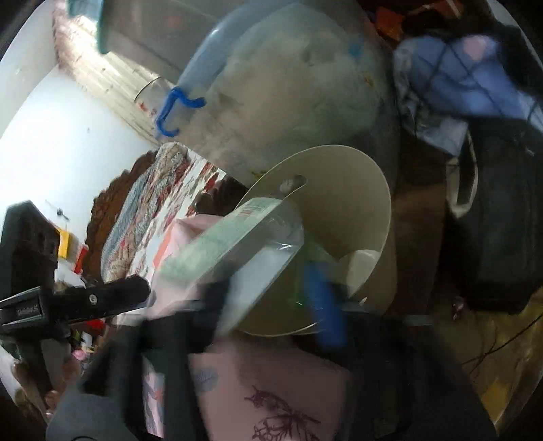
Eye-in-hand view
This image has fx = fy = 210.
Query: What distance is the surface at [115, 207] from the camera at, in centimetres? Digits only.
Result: 188.2
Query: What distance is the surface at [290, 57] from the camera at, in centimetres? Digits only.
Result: 17.8
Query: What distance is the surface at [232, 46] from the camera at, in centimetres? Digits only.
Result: 16.3
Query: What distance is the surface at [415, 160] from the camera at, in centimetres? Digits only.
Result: 35.0
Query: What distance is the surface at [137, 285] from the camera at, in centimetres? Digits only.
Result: 11.1
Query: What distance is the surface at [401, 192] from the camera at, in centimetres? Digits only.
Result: 34.6
